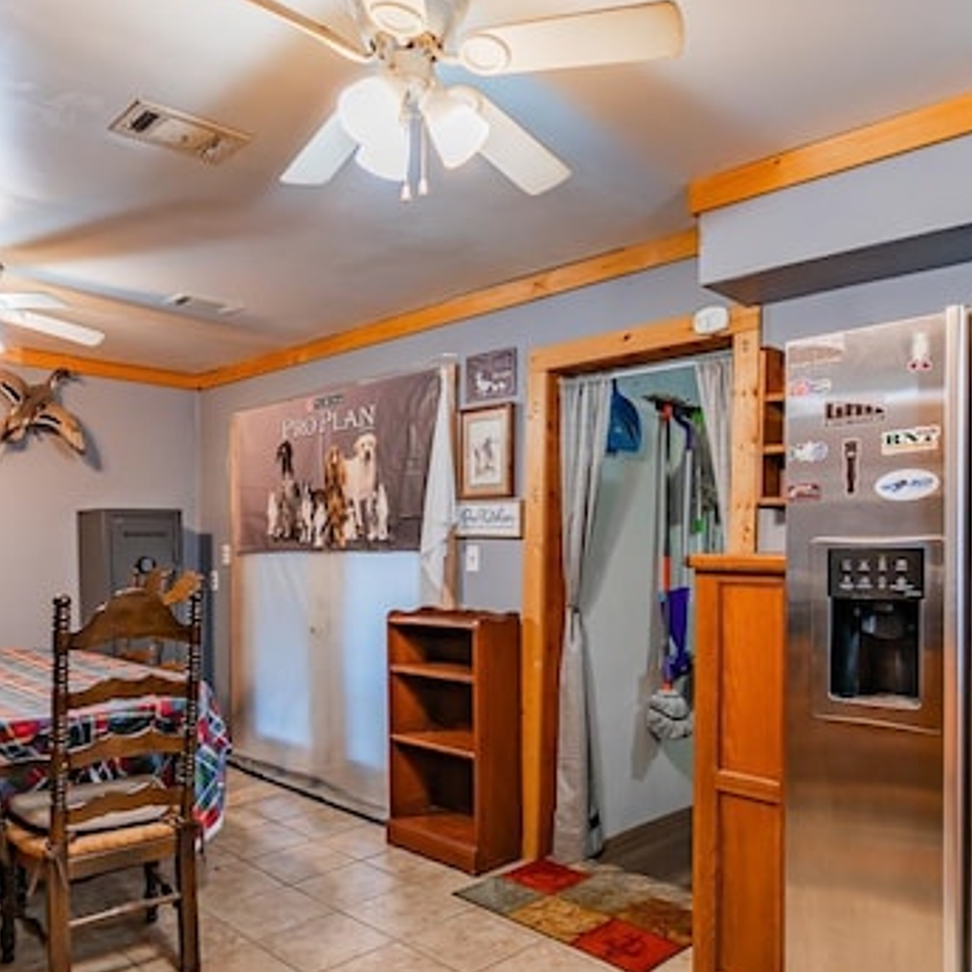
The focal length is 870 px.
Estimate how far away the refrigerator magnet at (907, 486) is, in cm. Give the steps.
Edge pixels: (874, 484), (940, 484)
Physical size: about 14.1 cm
Size in the image = 940 - 874 = 66 px
Depth = focal length * physical size / size in the image = 870 * 14.1 / 66 = 185.9 cm
